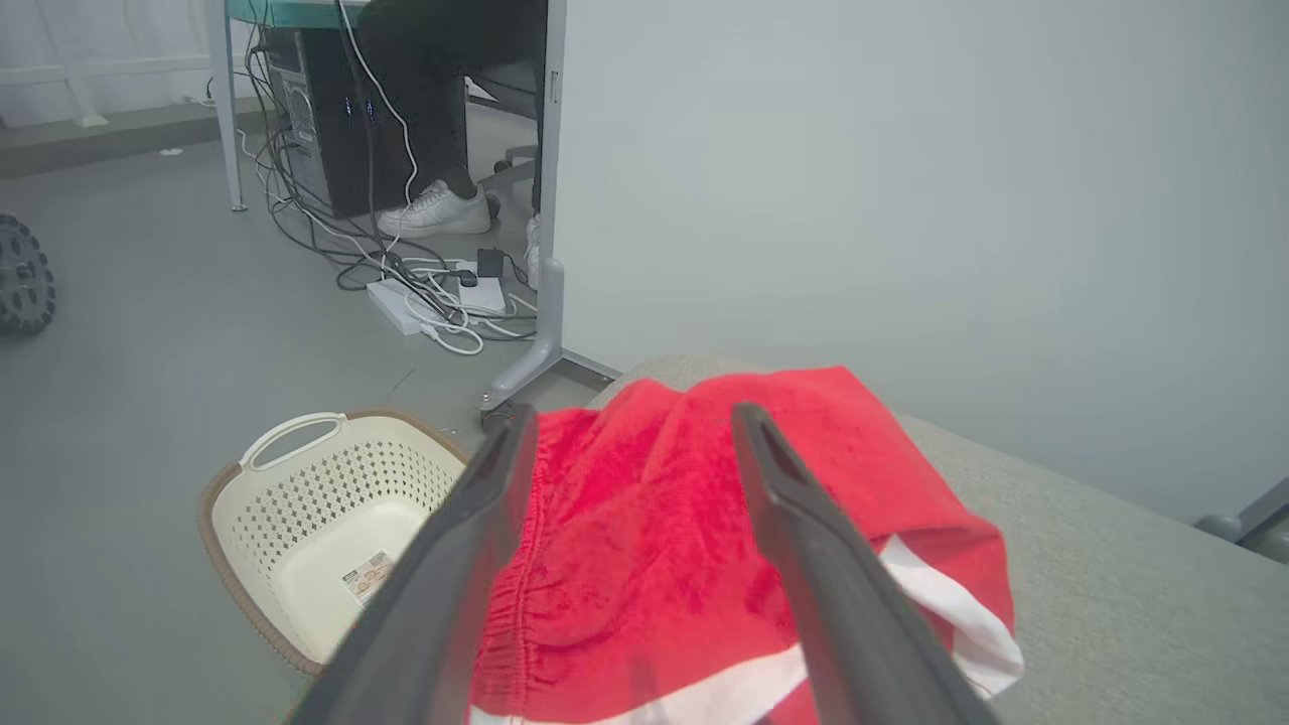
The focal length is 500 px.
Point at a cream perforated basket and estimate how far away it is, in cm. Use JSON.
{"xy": [218, 503], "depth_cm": 48.4}
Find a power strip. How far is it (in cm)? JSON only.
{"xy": [479, 296], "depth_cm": 112.9}
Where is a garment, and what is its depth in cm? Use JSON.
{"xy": [645, 565], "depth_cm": 16.7}
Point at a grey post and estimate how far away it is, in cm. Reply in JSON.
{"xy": [550, 251], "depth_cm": 80.8}
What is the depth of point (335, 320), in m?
1.01
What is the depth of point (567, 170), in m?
0.72
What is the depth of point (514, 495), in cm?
8.2
